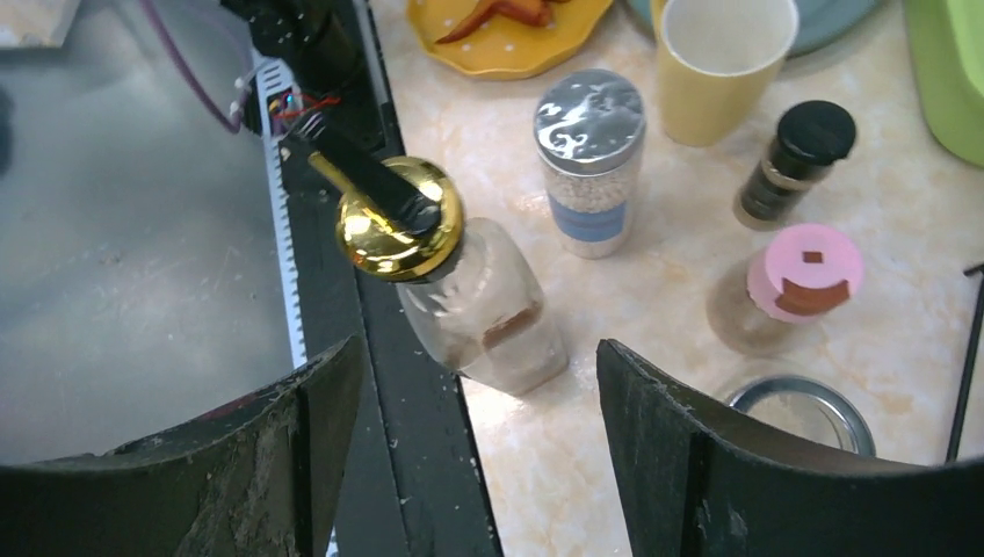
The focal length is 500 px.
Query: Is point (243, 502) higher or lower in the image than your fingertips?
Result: Lower.
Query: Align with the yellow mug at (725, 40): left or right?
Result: Right.
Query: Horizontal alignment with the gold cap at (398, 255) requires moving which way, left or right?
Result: Left.
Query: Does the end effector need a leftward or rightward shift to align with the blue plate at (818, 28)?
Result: Right.
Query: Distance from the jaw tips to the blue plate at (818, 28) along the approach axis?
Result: 12.7 inches.
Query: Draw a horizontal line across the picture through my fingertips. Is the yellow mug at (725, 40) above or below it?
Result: Above.
